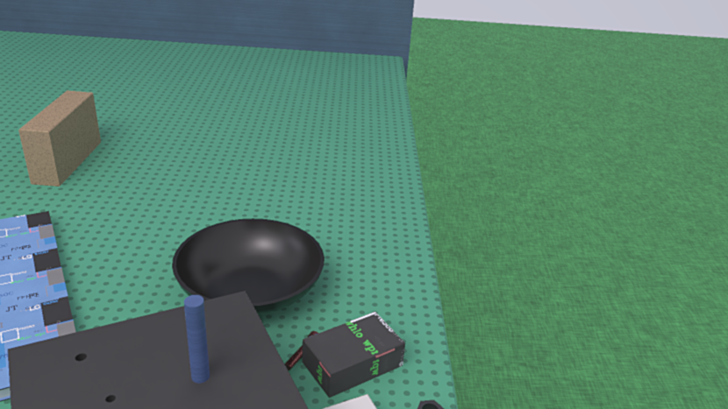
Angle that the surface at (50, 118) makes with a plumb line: 90 deg
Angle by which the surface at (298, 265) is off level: 39 deg
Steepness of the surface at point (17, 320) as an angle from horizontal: 0 deg
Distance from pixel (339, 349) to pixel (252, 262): 14.2 centimetres
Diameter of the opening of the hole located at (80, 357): 0.6 centimetres
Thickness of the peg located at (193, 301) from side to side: 1.0 centimetres
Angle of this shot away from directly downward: 59 deg
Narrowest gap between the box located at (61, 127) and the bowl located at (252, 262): 19.2 centimetres
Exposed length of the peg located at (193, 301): 5.3 centimetres
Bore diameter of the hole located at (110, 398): 0.5 centimetres
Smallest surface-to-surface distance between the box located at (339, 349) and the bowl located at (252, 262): 3.5 centimetres
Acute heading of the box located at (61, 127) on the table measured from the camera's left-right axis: 87 deg
